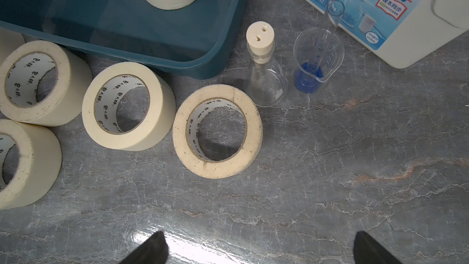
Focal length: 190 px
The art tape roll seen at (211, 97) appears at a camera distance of 0.26 m.
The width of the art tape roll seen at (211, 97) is 0.12 m.
